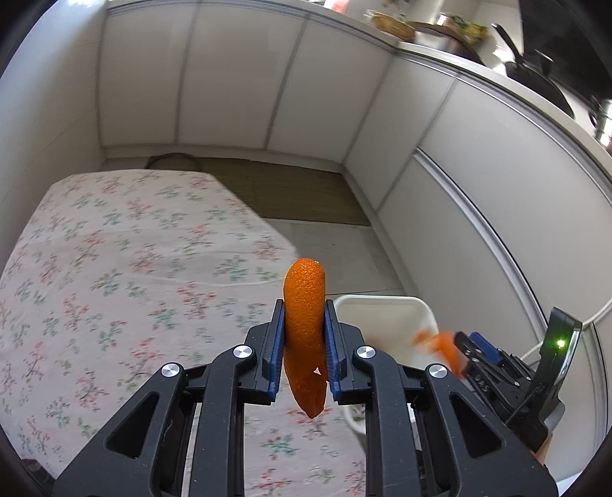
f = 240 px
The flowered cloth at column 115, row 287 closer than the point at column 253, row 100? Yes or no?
yes

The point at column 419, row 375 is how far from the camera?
70 mm from the camera.

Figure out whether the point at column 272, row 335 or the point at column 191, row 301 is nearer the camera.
the point at column 272, row 335

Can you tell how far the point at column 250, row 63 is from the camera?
That's 655 mm.

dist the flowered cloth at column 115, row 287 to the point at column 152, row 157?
My estimate is 875 mm.

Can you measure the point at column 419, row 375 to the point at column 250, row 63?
Close to 974 mm.

